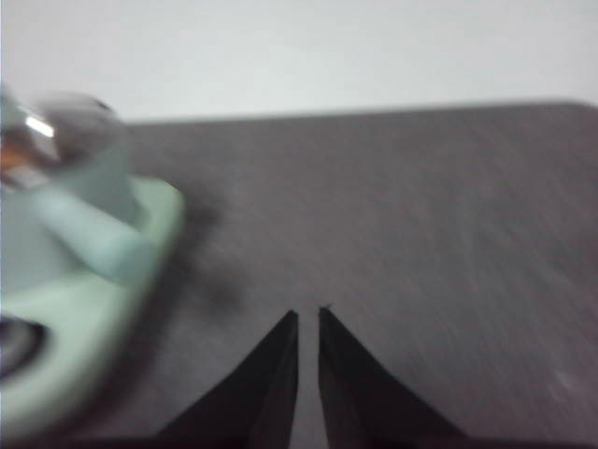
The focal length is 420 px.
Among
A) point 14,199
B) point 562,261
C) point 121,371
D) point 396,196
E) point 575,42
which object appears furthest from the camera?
point 575,42

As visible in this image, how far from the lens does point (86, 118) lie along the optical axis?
0.336 metres

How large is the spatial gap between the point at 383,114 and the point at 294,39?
0.177 m

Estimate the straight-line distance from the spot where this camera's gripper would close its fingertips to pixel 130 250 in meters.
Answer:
0.142

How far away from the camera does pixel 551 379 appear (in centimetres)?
27.4

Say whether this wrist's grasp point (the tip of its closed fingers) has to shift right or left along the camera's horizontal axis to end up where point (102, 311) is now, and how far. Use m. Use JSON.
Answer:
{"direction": "left", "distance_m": 0.130}

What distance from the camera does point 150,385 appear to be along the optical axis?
28.3 cm

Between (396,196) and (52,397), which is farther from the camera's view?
(396,196)

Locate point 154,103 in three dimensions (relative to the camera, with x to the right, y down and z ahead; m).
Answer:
(-0.250, -0.197, 0.696)

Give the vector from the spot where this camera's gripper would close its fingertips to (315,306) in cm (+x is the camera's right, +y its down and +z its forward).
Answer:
(0.6, 3.7, 21.3)

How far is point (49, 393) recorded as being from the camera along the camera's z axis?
221mm

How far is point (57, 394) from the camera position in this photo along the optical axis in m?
0.225

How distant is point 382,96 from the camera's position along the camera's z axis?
2.231 feet

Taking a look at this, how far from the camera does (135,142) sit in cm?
62.4

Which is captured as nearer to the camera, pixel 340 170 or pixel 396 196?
pixel 396 196

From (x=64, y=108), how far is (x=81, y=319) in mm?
181

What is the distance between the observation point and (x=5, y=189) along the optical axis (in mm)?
247

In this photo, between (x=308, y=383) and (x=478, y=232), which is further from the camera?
(x=478, y=232)

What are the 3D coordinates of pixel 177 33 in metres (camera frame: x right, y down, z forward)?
(-0.193, -0.286, 0.638)

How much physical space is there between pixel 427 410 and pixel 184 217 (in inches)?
16.14

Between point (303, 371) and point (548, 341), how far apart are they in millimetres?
173

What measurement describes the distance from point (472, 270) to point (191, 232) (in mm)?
269

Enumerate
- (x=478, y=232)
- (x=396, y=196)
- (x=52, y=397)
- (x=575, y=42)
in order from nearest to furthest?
(x=52, y=397)
(x=478, y=232)
(x=396, y=196)
(x=575, y=42)

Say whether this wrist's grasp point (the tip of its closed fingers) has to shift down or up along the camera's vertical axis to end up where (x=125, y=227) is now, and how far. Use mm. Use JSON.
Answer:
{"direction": "up", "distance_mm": 27}

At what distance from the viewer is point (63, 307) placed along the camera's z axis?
272 millimetres

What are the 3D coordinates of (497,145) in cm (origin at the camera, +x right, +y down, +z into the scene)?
(25.0, -10.2, 55.5)

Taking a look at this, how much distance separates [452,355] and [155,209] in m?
0.265
